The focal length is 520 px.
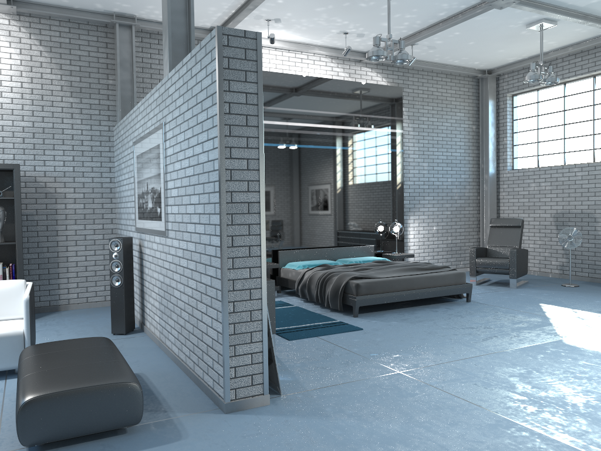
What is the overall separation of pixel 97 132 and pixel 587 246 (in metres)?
8.03

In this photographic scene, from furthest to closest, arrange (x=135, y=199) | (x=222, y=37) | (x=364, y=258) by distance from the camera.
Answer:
1. (x=364, y=258)
2. (x=135, y=199)
3. (x=222, y=37)

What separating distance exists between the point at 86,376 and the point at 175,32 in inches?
121

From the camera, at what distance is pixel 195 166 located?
3847 mm

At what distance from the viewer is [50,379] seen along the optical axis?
121 inches

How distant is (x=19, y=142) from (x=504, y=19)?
691cm

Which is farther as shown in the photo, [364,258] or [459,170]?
[459,170]

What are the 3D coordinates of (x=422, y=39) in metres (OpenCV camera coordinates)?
(1.86, -2.85, 7.95)

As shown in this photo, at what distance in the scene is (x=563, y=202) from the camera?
9221 millimetres

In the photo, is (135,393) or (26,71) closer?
(135,393)

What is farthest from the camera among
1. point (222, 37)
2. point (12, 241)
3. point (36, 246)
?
point (36, 246)

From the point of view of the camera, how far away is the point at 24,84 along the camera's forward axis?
6.78m

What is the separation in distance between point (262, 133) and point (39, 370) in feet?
6.78

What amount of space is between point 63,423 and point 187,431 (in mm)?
696

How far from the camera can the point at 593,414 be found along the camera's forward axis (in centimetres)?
327

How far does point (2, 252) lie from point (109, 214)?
1.40m

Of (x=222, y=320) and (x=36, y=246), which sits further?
(x=36, y=246)

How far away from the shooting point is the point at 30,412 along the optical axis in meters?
2.83

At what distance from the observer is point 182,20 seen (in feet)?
15.4

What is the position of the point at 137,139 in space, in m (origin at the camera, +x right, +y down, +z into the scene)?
(-1.82, -0.96, 5.80)

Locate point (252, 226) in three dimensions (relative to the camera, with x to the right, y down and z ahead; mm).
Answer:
(-318, 6, 3458)

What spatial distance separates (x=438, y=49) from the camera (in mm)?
8901

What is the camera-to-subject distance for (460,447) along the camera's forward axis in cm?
286
